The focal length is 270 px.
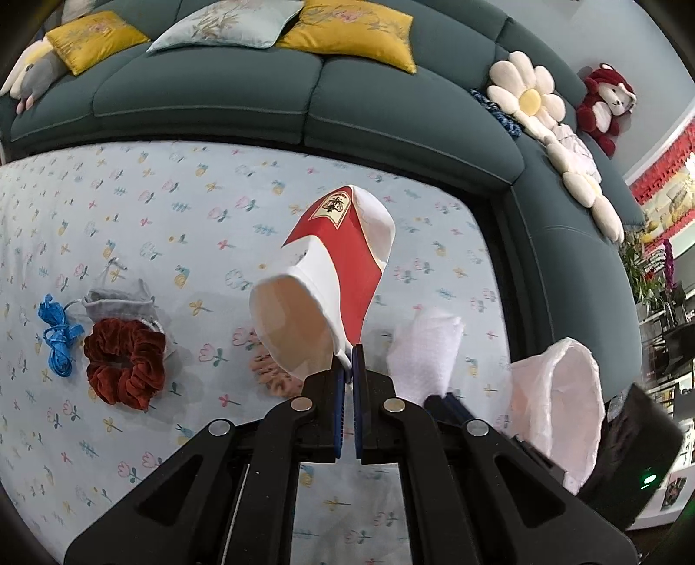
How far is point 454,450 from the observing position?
63 mm

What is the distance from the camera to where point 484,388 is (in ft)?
0.779

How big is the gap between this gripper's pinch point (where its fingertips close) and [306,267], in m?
0.051

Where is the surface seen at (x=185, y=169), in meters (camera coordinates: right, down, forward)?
(-0.188, -0.130, 0.246)

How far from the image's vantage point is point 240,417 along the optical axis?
171 mm

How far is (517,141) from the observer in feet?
2.448

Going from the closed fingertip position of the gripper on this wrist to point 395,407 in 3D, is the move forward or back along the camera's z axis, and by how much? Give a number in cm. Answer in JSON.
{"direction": "back", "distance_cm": 5.4}

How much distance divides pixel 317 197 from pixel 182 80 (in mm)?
592

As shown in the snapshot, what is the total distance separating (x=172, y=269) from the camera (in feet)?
0.656

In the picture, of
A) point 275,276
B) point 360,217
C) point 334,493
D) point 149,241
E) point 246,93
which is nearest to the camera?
point 275,276

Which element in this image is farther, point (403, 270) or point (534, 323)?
point (534, 323)

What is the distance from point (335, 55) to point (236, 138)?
0.399 m

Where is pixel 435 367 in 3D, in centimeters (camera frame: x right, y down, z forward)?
(6.1, 6.0, 17.4)

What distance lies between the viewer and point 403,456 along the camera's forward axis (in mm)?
61

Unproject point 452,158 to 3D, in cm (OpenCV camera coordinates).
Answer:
(29.7, -35.4, 66.5)

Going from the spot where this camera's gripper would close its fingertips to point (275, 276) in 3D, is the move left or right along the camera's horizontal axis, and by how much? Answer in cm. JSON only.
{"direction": "left", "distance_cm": 2.8}

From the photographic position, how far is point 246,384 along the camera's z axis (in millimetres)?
183

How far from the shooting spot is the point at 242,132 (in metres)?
0.596

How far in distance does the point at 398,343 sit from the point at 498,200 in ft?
2.786

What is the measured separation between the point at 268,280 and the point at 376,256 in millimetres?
63

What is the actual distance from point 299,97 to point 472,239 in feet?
1.736

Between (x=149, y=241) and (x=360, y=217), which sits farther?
(x=149, y=241)

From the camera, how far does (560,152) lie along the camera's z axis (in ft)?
2.175

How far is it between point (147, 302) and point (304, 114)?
1.956 ft

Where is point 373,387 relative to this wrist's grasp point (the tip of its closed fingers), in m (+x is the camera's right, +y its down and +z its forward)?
(0.009, 0.003, -0.040)

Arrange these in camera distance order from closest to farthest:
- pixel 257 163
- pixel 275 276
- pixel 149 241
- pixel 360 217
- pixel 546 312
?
pixel 275 276 → pixel 360 217 → pixel 149 241 → pixel 257 163 → pixel 546 312
